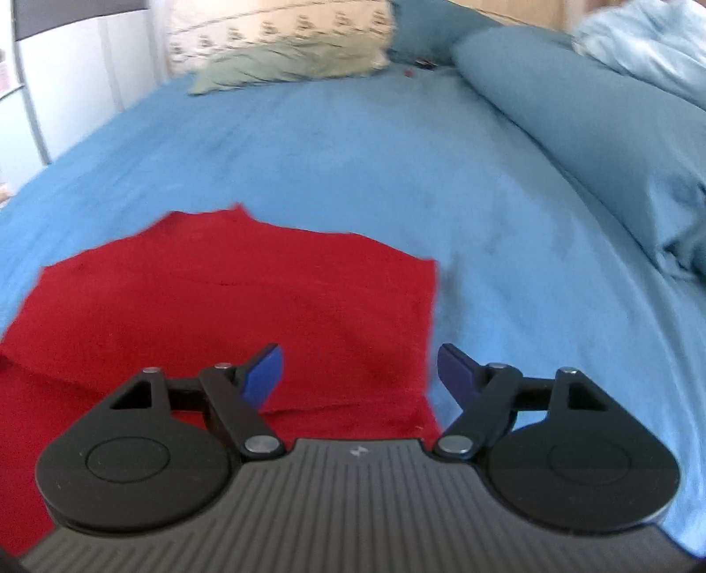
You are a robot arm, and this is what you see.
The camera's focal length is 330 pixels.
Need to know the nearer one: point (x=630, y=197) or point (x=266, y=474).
point (x=266, y=474)

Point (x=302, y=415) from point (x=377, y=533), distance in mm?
148 mm

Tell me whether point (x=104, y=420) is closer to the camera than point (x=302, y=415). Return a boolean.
true

